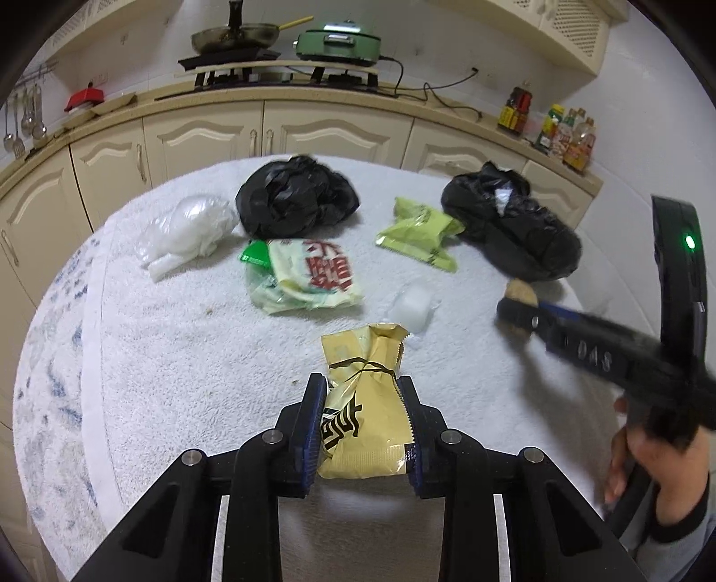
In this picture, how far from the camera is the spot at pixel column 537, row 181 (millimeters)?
Estimated at 731mm.
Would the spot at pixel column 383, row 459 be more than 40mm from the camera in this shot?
Yes.
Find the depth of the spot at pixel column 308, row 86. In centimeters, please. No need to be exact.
Around 58cm.
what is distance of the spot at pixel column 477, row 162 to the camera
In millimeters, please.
Roughly 706mm from the viewpoint.
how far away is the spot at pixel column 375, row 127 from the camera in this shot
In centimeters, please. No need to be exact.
I'd estimate 63cm.
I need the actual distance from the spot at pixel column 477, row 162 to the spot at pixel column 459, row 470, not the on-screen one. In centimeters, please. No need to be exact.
Just about 88cm.
